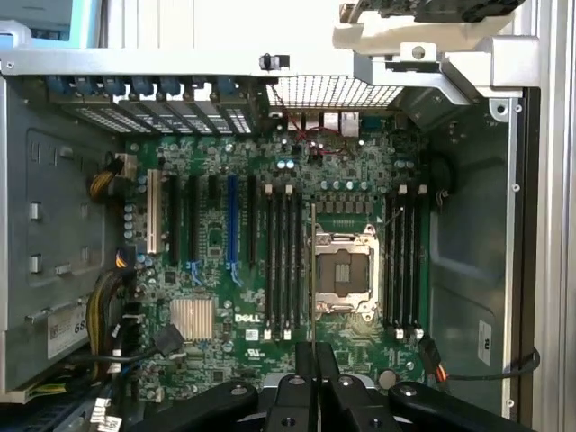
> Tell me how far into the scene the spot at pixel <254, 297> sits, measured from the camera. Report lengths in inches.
~14.9 in.
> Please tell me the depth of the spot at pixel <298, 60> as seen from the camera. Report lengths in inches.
~8.8 in.
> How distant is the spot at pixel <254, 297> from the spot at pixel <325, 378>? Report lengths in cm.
~27.1 cm.
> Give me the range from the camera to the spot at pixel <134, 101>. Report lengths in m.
~0.270 m.
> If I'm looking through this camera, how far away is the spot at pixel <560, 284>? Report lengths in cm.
~39.8 cm.
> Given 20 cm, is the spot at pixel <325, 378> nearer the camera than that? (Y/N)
Y.
